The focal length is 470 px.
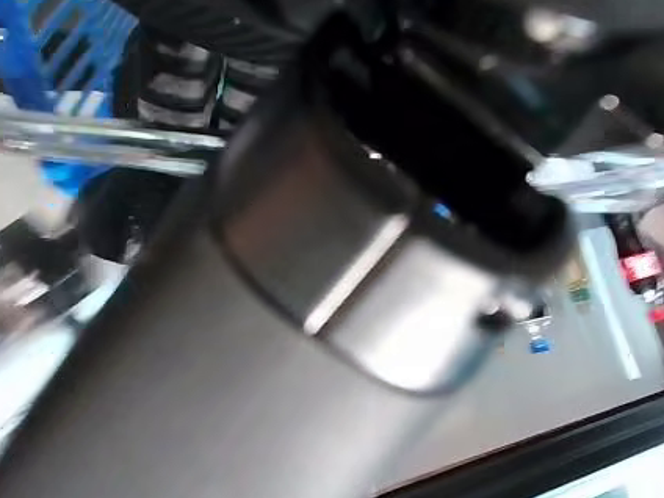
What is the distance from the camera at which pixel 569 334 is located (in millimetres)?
993

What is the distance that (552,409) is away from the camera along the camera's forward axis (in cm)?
93.1

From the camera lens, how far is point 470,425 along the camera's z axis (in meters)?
0.881

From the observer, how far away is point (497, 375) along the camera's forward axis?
92.4cm

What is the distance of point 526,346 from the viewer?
3.144 feet

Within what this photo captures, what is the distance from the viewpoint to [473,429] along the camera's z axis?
2.889ft

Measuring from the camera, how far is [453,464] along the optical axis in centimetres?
84.4
